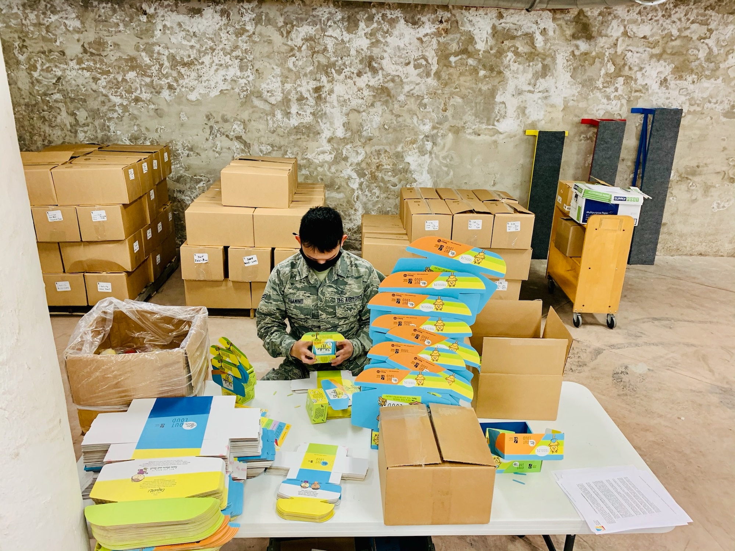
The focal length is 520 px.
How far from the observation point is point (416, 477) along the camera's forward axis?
4.41 ft

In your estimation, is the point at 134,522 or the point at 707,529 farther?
the point at 707,529

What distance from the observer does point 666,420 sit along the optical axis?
3.10 metres

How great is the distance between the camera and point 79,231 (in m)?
3.83

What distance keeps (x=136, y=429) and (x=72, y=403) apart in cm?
189

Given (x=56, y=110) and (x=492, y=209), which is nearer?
(x=492, y=209)

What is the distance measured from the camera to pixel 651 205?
521 cm

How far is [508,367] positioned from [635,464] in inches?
19.8

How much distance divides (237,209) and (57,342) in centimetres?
161

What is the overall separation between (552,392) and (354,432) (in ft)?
2.34

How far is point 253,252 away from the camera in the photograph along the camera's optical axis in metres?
3.96

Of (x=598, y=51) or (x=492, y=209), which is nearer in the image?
(x=492, y=209)

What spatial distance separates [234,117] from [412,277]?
3.71 m

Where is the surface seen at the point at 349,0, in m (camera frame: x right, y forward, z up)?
(-0.16, 4.57, 2.43)

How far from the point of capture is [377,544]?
180 cm

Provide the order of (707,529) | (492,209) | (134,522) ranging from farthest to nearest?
(492,209) → (707,529) → (134,522)

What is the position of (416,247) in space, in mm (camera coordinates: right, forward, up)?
(176, 1874, 103)

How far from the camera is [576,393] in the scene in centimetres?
206

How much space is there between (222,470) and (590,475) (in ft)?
3.64

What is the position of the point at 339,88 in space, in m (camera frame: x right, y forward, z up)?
(-0.26, 4.87, 1.75)

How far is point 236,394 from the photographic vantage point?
195 centimetres

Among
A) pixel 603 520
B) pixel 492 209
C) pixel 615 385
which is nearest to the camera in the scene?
pixel 603 520

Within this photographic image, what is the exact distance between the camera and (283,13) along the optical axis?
462 centimetres
